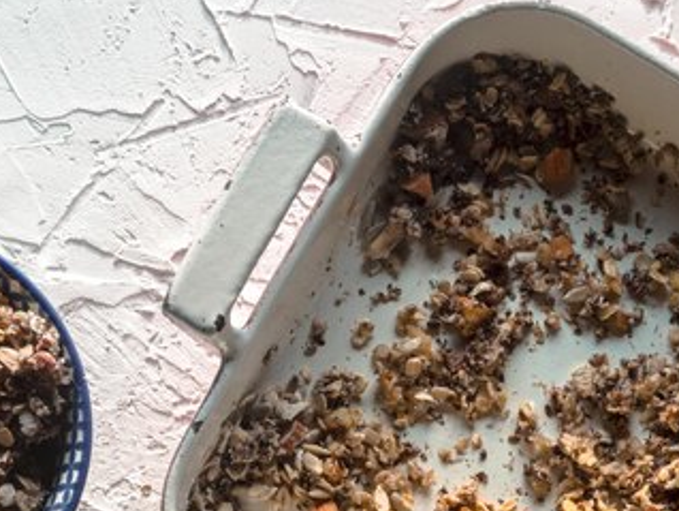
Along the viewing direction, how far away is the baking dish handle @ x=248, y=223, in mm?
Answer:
The depth is 797 mm.
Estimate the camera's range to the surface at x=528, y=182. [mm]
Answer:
866 mm from the camera.
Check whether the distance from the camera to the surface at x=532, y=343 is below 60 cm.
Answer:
No
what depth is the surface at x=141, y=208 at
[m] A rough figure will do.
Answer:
That's 0.88 m.
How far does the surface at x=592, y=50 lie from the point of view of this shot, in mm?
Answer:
The surface at x=592, y=50 sits about 841 mm away.
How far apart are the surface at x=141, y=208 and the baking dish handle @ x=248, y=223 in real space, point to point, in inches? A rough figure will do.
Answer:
About 4 in apart.
